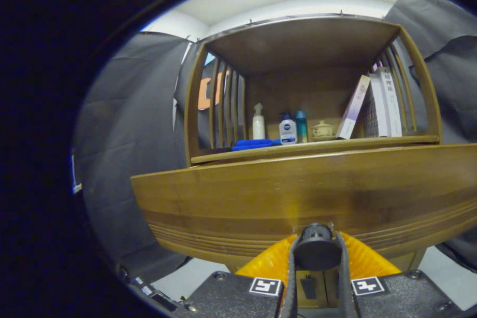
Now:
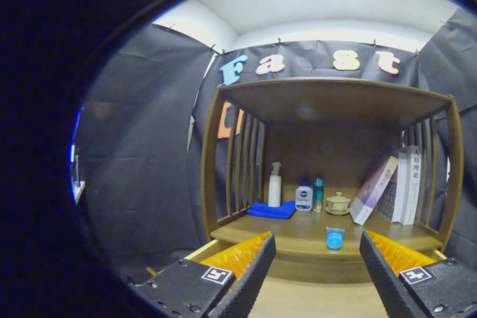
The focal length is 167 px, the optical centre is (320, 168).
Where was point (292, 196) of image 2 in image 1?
[277, 133]
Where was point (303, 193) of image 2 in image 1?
[286, 126]
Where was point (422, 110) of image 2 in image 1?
[381, 39]
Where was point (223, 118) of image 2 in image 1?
[203, 90]
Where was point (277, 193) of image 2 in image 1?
[261, 131]
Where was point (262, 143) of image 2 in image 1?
[244, 91]
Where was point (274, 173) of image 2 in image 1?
[257, 114]
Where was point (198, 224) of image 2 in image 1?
hidden
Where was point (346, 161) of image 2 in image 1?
[323, 95]
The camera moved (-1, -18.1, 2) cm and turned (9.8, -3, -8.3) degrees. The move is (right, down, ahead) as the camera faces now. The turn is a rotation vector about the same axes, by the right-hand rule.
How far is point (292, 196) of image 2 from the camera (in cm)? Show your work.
Same point in image 1: (277, 133)
Lens distortion: too large to triangulate
Depth ≈ 61.3 cm
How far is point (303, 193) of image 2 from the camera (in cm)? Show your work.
Same point in image 1: (286, 126)
Lens distortion: too large to triangulate
Depth ≈ 56.6 cm
